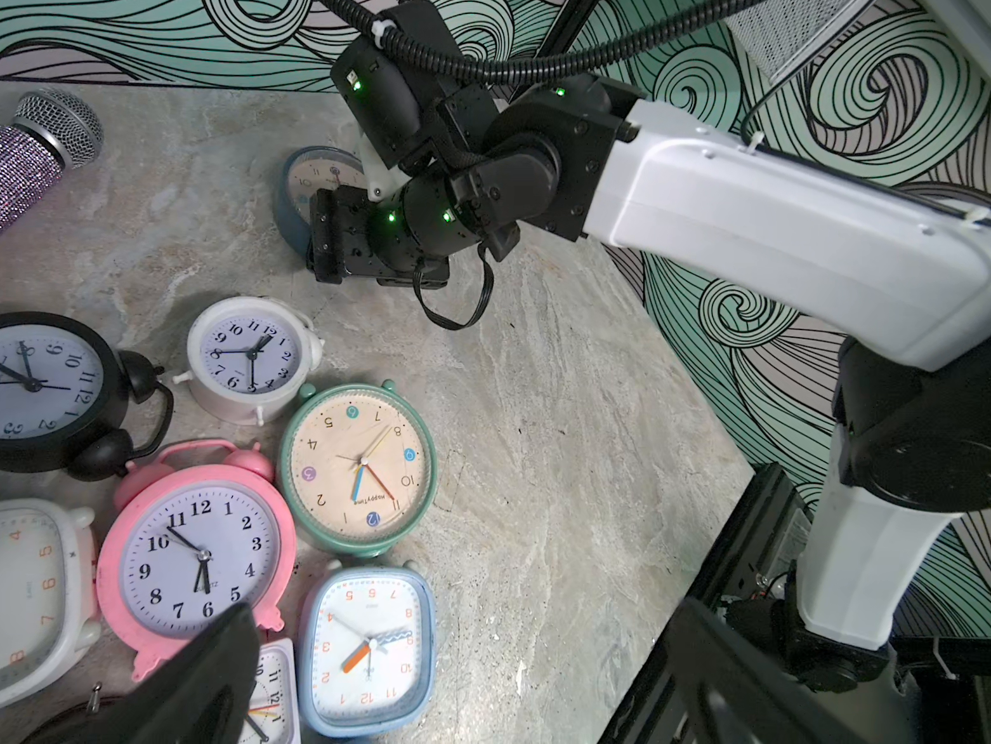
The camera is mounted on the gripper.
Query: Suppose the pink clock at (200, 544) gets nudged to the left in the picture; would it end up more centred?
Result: no
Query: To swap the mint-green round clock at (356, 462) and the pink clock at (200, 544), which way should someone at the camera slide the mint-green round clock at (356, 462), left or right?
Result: left
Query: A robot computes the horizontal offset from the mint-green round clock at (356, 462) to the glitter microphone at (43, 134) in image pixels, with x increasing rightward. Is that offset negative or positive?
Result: negative
